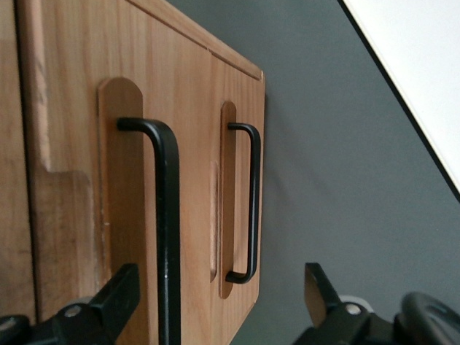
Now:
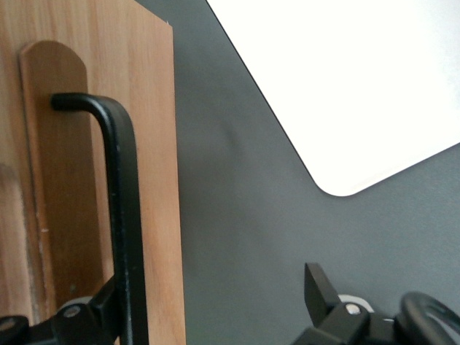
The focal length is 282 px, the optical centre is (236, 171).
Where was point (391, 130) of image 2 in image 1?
out of view
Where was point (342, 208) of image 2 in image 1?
out of view
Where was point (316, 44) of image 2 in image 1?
out of view
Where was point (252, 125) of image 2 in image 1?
[386, 140]
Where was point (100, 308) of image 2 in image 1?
on the gripper
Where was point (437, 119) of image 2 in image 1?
out of view
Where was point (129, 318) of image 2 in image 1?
on the gripper
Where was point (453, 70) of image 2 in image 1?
out of view
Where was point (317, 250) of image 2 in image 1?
[457, 279]
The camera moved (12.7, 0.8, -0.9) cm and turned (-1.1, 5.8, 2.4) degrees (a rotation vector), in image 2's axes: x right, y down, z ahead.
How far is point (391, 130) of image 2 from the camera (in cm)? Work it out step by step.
Same point in image 1: out of view, so can't triangulate
Depth by eye ≈ 32.1 cm
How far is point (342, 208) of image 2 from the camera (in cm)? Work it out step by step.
Same point in image 1: out of view, so can't triangulate
Depth by eye ≈ 35.3 cm
